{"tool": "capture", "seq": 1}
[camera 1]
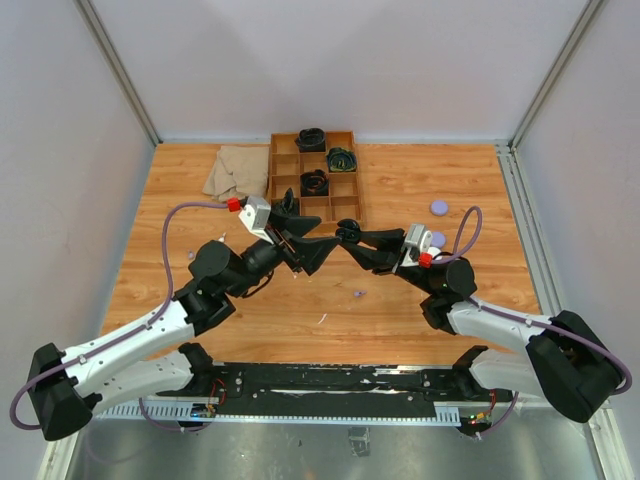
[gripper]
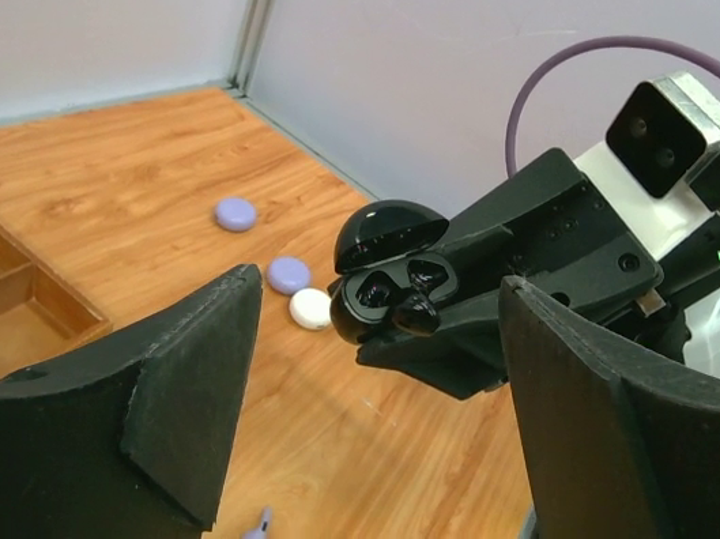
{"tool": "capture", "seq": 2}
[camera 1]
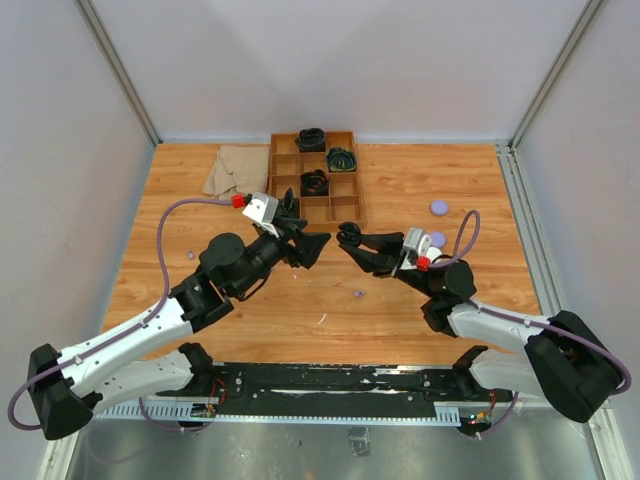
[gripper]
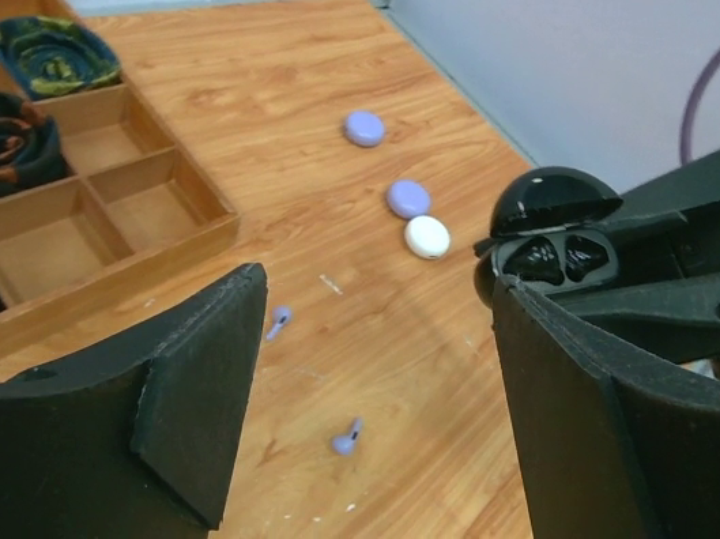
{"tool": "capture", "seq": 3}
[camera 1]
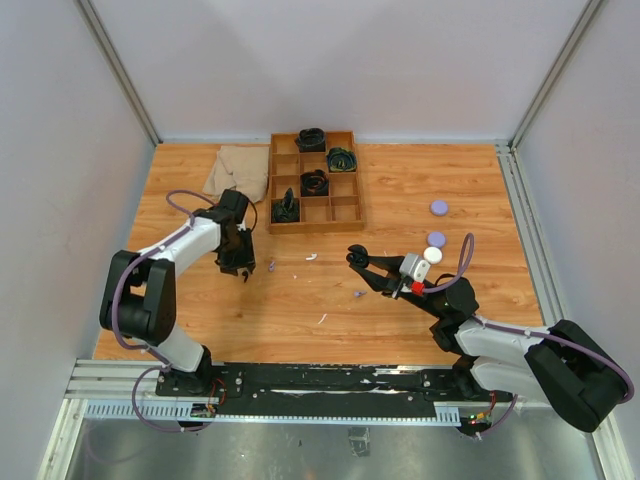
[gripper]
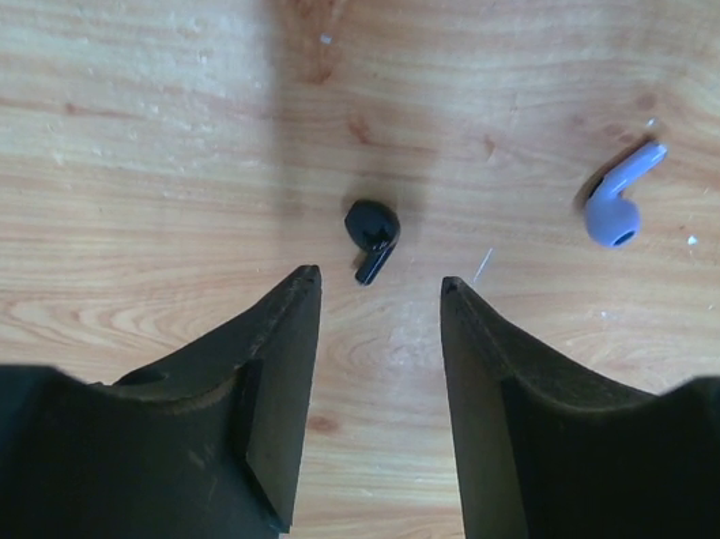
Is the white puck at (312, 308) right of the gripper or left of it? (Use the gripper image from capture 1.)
left

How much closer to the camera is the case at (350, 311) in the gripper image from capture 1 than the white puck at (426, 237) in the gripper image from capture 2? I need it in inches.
14.7 inches

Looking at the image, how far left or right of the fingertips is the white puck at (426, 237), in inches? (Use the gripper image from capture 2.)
1.7 inches right

